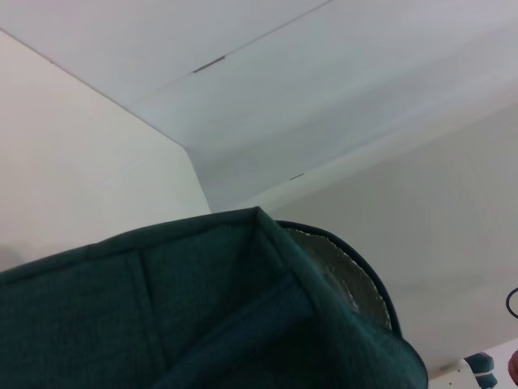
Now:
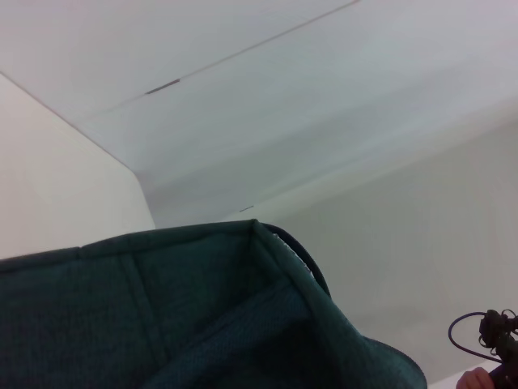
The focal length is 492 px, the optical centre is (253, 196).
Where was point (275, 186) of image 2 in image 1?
[325, 154]
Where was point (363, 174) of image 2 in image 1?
[418, 137]
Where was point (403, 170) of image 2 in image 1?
[462, 130]
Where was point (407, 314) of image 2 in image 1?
[465, 278]
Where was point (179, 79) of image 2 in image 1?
[224, 56]
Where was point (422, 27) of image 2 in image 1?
out of view
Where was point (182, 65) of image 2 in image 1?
[226, 42]
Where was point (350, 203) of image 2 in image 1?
[405, 166]
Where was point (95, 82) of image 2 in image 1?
[142, 65]
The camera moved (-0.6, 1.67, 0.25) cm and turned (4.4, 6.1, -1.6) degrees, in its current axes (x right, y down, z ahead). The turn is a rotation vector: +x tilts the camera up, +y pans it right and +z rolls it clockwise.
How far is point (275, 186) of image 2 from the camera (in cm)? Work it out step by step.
Same point in image 1: (325, 154)
Lens distortion: small
Without the rotation = (325, 154) rotated by (-4.4, -6.1, 1.6) degrees = (273, 193)
Shift in y = 193 − 186 = 7 px, too small to triangulate
Depth ≈ 114.5 cm
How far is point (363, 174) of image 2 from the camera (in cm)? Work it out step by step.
Same point in image 1: (418, 137)
Lens distortion: small
Without the rotation = (418, 137) rotated by (-4.4, -6.1, 1.6) degrees = (362, 180)
Shift in y = 180 − 174 = 6 px, too small to triangulate
Depth ≈ 137.1 cm
